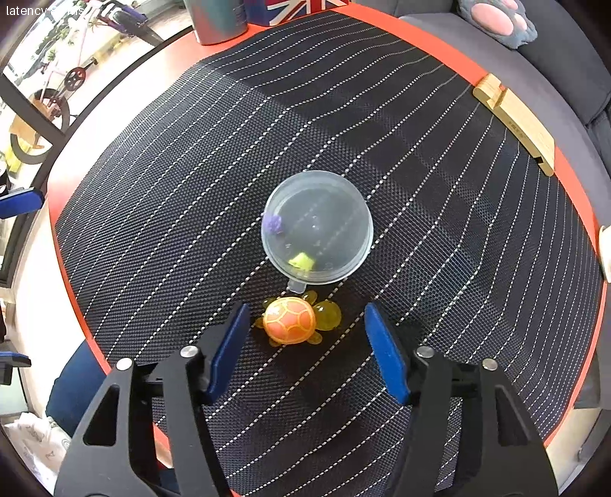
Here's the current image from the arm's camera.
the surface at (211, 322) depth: 12 centimeters
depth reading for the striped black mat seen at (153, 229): 13 centimeters
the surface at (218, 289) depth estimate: 12 centimeters
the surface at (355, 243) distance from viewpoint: 11 centimeters
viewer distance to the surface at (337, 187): 11 centimeters
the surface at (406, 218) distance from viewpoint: 13 centimeters
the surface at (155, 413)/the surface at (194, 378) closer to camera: The surface at (194, 378)
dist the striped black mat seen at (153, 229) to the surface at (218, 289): 6 centimeters
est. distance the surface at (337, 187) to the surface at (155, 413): 18 centimeters
